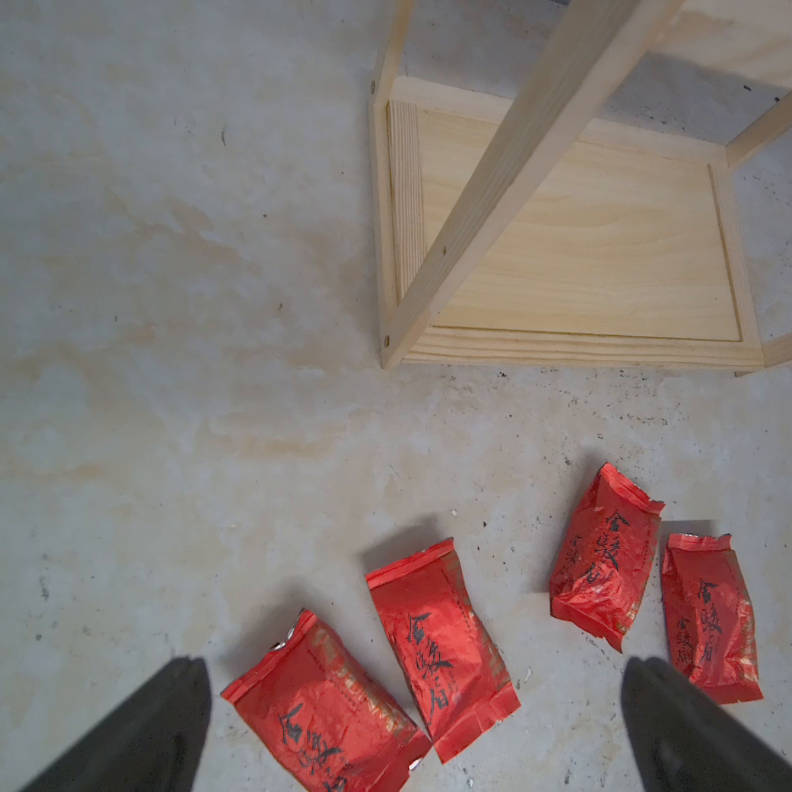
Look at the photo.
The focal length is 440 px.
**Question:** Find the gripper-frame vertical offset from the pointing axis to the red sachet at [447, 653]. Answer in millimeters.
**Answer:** For the arm to point straight at the red sachet at [447, 653], its up/down shift in the gripper frame is 128 mm down.

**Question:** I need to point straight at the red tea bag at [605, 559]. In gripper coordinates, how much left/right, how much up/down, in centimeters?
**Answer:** Aligning the claw with the red tea bag at [605, 559] in the gripper's own frame takes 12.2 cm right and 10.3 cm down.

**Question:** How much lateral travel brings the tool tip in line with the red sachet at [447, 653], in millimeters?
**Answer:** 24 mm right to line up with the red sachet at [447, 653].

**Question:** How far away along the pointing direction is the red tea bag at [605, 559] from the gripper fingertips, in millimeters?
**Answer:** Roughly 141 mm.

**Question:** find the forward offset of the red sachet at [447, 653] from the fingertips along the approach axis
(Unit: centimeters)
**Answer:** Around 10.0 cm to go.

